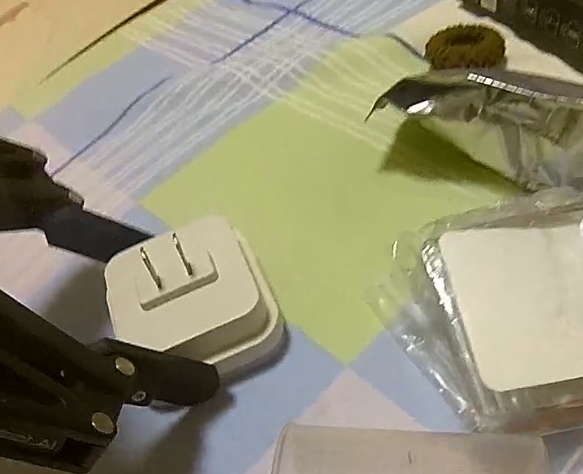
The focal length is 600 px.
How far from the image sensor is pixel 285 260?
10.42 inches

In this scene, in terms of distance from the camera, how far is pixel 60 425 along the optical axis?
0.15 metres

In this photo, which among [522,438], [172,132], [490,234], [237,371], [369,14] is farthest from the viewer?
[369,14]

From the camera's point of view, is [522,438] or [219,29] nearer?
[522,438]

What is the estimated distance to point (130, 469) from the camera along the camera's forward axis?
215 mm

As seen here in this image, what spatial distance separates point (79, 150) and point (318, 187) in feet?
0.52

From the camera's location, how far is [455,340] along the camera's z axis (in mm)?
172

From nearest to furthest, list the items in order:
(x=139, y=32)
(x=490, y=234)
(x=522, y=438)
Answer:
(x=522, y=438) < (x=490, y=234) < (x=139, y=32)

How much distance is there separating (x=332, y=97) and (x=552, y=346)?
0.670ft

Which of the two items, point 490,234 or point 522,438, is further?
point 490,234

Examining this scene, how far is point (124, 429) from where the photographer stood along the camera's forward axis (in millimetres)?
227

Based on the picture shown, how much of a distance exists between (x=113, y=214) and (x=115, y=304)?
0.09m

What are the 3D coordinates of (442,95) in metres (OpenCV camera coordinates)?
(0.062, -0.062, 0.254)

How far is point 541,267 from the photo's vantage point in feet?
0.60

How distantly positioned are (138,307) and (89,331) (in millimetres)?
52

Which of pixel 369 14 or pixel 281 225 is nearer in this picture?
pixel 281 225

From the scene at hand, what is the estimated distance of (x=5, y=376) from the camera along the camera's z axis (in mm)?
144

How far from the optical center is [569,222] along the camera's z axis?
0.19m

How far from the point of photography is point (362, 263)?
0.26m

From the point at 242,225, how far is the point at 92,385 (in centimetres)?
13.0

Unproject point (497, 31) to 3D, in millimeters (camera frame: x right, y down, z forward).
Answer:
(111, -121, 325)

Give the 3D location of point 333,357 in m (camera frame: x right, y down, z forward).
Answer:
(0.016, 0.045, 0.229)

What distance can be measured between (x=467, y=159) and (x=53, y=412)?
0.707 ft
